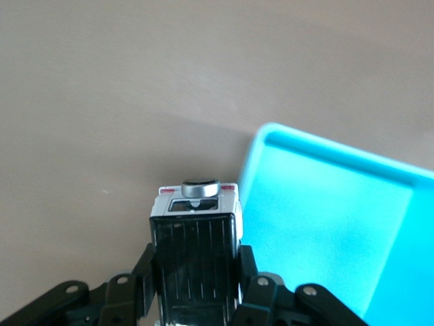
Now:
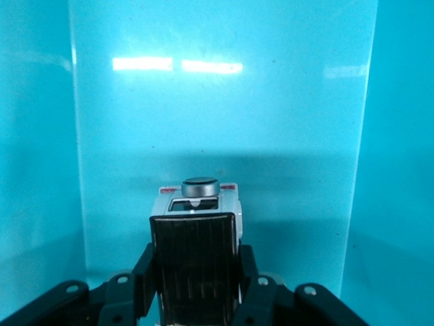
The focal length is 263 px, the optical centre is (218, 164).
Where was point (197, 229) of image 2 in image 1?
moved
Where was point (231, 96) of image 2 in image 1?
[319, 228]
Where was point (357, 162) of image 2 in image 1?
[379, 280]
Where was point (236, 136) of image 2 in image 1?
[315, 249]
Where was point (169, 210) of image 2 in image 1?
moved
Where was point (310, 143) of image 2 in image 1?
[355, 263]
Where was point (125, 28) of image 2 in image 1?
[274, 178]
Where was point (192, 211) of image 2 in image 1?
moved
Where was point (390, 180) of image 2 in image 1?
[399, 302]
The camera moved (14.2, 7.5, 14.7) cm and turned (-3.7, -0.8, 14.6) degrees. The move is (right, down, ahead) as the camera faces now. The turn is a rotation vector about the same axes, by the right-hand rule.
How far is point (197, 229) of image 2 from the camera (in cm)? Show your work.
In image 1: it moved, so can't triangulate
Depth by eye ≈ 13.7 cm
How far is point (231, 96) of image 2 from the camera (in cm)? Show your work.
In image 1: (319, 228)
Lens distortion: small
Without the rotation = (319, 228) rotated by (3.7, 0.8, -14.6) degrees = (333, 183)
Disparity in x = 333 - 231 = 102 px
Pixels from centre = 333 - 218 = 115 px
Depth = (focal length * move right - pixels from centre * move ahead) / disparity = (263 * 14.2 - 115 * 14.7) / 102 = (3734.6 - 1690.5) / 102 = 2044.1 / 102 = 20.0 cm
